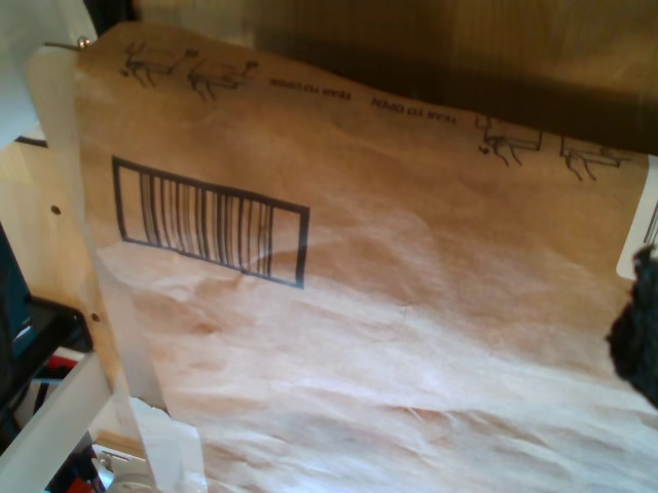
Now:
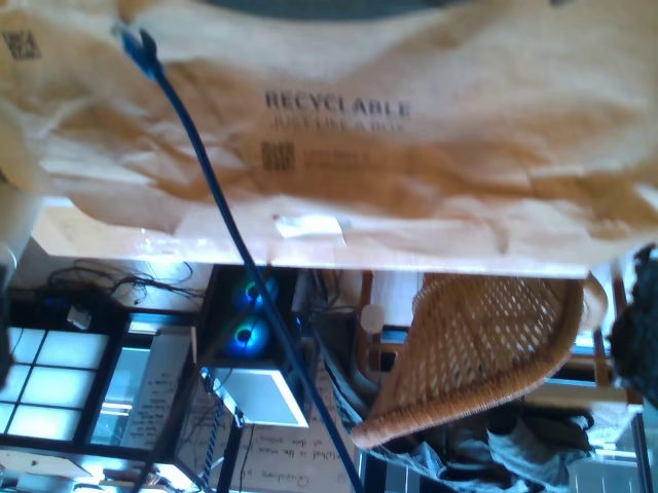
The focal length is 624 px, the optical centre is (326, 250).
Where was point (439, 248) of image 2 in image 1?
out of view
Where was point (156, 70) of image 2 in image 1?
out of view
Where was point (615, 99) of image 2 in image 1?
out of view
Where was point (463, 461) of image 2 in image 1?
out of view
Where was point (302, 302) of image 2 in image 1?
out of view
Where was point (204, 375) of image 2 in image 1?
out of view
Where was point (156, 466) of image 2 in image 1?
out of view
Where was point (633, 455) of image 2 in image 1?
out of view
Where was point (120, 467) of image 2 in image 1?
out of view
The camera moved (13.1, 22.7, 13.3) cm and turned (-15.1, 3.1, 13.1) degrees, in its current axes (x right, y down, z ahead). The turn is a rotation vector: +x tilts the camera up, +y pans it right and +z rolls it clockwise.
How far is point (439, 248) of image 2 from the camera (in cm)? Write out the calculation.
Same point in image 1: out of view, so can't triangulate
Depth by eye ≈ 48.4 cm
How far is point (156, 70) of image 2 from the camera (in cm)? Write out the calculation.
Same point in image 1: out of view, so can't triangulate
Depth by eye ≈ 38.4 cm
